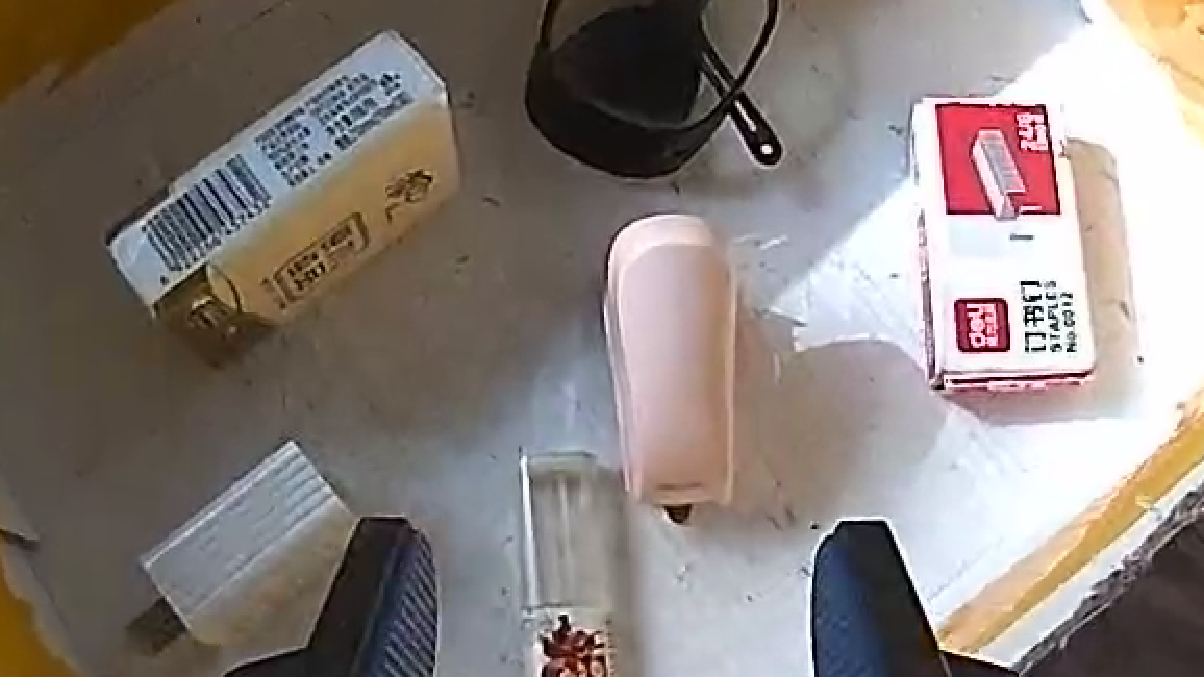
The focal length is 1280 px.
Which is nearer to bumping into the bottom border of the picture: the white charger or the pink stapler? the white charger
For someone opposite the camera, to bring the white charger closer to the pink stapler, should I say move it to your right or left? left
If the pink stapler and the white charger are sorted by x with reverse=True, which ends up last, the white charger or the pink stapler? the white charger
